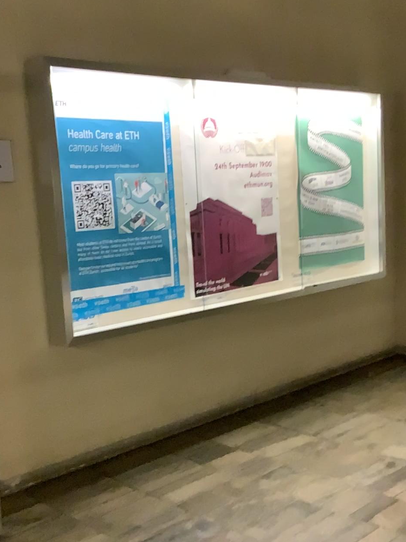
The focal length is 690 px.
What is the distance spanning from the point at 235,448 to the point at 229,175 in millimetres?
1756

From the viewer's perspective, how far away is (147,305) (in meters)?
4.14

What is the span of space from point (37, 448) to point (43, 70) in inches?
78.9

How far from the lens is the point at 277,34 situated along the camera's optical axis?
191 inches

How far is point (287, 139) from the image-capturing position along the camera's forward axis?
16.3 ft

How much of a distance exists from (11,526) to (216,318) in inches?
78.0

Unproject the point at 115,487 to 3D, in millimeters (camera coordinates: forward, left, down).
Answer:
(3559, 455, 1128)

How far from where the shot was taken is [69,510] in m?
3.29

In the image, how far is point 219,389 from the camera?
4659 millimetres

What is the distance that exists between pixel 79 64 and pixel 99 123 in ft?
1.07

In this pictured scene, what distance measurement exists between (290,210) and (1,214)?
228 centimetres

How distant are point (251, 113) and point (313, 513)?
266cm

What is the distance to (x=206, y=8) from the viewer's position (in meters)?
4.45

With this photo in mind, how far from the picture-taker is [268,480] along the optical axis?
141 inches

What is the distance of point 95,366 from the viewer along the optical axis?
3944 mm

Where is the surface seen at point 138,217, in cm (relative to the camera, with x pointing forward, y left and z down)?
(409, 38, -32)

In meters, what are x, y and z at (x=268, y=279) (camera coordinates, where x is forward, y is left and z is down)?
(4.92, -0.46, 0.06)

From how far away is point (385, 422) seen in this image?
4382 mm
